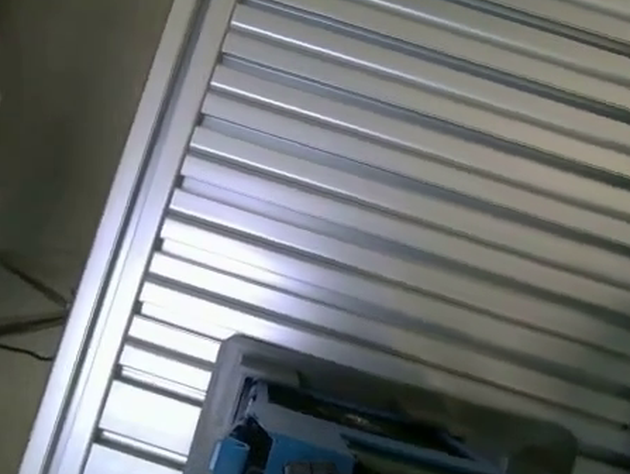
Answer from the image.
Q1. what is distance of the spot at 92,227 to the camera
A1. 45.6 inches

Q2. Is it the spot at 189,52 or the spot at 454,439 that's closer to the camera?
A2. The spot at 454,439

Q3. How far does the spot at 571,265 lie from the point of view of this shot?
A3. 13.5 inches

